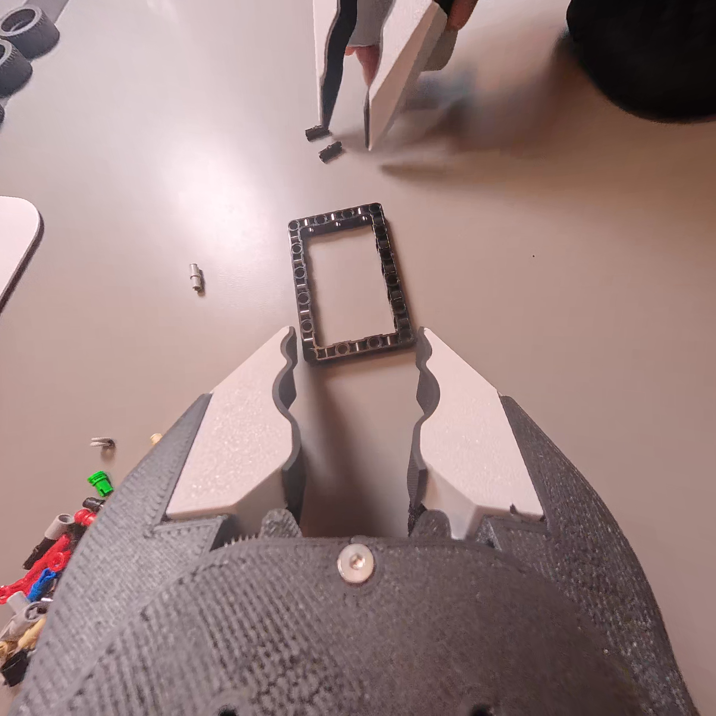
Q1. how far is point (x=675, y=135) from point (x=685, y=307) in real life
I need it in inches.
A1. 4.5

Q2. So how far is point (x=62, y=173) from point (x=87, y=353)? I need it in inches.
A2. 5.9

Q3. What's the depth to point (x=675, y=135)? I need it in inches.
A3. 7.0

Q4. Not the pixel distance, the real one: how far is point (x=154, y=187) from point (x=228, y=359)? I need it in inches.
A4. 5.5

